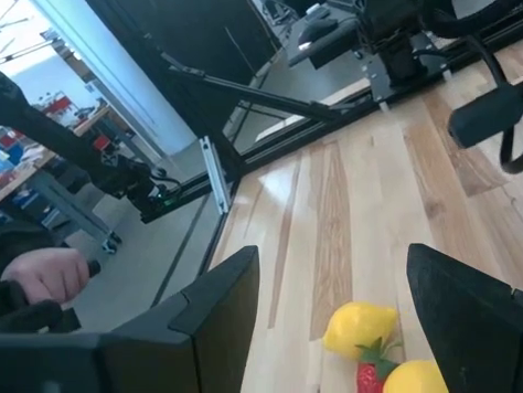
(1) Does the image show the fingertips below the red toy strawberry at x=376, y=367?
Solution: no
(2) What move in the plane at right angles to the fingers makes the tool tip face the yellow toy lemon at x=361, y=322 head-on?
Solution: right 3.7 centimeters; down 13.4 centimeters
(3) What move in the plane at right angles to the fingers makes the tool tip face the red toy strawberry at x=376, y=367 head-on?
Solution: right 4.4 centimeters; down 14.6 centimeters
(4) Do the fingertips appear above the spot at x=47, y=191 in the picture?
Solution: no
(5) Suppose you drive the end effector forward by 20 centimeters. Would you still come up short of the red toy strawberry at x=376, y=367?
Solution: no
